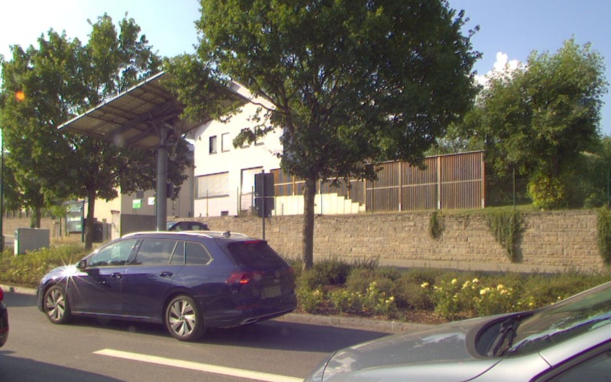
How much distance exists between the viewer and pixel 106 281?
781cm

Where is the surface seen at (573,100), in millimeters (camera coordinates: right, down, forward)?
(10092, -3290, 22417)

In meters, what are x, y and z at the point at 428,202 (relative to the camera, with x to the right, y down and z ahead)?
(5.83, 0.58, 27.02)

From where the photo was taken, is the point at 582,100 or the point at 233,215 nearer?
the point at 582,100

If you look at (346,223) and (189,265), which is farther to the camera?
(346,223)

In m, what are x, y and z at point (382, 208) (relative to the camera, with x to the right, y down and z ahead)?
(3.86, 0.92, 28.67)

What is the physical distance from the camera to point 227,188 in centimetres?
4120

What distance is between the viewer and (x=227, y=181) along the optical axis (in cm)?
4132

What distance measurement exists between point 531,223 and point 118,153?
50.4 feet

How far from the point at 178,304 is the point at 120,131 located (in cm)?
904

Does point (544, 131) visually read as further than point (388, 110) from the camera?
Yes

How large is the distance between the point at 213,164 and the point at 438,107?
1340 inches

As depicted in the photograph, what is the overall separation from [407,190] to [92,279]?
848 inches

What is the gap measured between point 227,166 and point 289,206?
9.64 meters

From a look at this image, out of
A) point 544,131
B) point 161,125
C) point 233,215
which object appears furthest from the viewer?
point 233,215

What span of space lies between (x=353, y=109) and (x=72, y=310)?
6511 mm

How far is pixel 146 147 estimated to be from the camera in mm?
17112

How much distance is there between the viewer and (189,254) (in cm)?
733

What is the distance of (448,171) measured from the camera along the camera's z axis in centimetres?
2654

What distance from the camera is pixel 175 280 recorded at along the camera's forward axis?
23.8ft

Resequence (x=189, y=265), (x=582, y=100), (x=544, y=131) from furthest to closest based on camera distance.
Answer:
(x=582, y=100)
(x=544, y=131)
(x=189, y=265)

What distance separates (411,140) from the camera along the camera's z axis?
11168 millimetres

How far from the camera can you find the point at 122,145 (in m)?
18.3
